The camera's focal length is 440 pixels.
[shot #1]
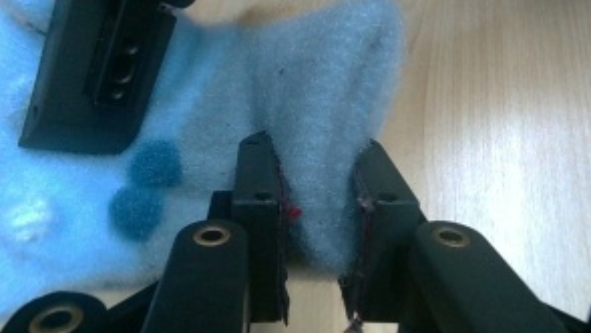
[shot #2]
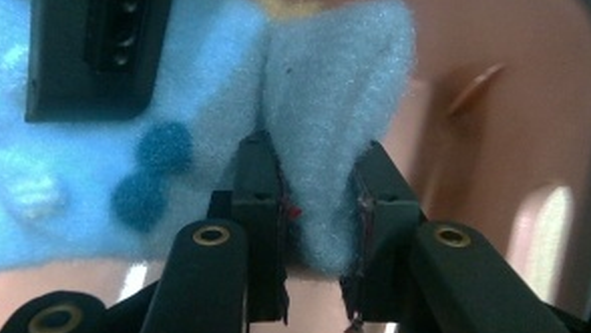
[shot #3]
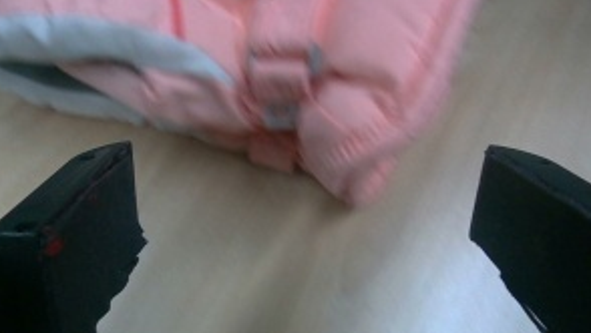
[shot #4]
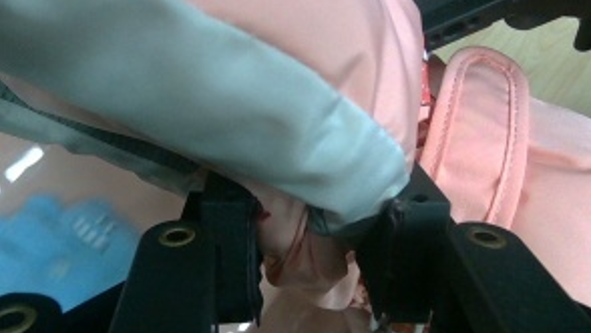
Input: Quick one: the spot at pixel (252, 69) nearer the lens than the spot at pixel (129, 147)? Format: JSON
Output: {"value": true}
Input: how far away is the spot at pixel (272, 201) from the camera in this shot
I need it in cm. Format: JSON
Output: {"value_cm": 8.4}
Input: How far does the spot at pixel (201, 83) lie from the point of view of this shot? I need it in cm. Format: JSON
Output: {"value_cm": 6.1}
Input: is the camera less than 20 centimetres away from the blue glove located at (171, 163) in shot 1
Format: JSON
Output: {"value": true}
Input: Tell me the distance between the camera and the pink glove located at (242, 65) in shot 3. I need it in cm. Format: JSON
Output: {"value_cm": 15.4}
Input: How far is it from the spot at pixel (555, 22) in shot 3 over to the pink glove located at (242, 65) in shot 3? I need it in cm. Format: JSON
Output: {"value_cm": 22.0}
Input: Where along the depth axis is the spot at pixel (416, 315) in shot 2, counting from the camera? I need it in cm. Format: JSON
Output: {"value_cm": 7.4}
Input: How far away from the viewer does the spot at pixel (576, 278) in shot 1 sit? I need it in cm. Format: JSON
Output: {"value_cm": 17.1}
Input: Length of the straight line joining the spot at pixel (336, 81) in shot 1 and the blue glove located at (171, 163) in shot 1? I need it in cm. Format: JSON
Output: {"value_cm": 4.2}
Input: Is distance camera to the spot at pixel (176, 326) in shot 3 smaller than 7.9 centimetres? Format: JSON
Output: {"value": false}
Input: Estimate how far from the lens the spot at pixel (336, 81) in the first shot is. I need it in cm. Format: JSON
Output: {"value_cm": 9.0}
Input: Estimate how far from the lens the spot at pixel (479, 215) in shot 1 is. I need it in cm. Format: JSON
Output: {"value_cm": 18.3}
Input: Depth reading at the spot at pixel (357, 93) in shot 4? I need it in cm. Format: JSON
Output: {"value_cm": 7.0}
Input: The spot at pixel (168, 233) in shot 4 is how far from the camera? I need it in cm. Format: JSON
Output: {"value_cm": 7.4}
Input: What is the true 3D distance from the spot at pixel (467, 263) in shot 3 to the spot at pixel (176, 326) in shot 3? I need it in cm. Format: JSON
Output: {"value_cm": 13.2}
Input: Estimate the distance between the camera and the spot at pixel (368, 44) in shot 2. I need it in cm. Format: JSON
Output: {"value_cm": 8.6}
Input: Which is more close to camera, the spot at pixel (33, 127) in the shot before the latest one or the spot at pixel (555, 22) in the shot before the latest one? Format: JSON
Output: {"value": "spot at pixel (33, 127) in the shot before the latest one"}
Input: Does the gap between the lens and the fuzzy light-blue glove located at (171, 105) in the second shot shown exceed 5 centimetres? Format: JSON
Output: {"value": true}
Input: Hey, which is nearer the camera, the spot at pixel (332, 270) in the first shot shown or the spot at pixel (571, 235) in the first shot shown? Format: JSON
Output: {"value": "spot at pixel (332, 270) in the first shot shown"}
